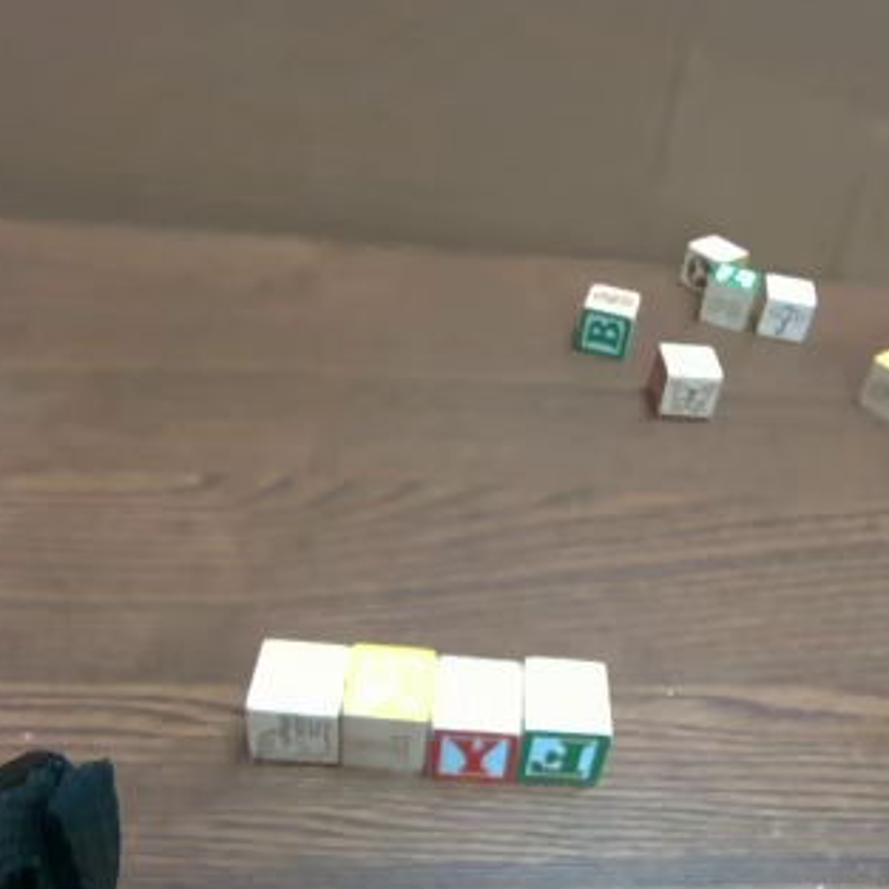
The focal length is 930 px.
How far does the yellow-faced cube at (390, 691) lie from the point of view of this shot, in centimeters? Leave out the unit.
31
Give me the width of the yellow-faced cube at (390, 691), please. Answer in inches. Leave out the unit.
1
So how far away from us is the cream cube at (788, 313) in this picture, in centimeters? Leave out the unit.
58
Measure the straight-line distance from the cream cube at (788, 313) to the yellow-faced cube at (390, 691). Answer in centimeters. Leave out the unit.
38
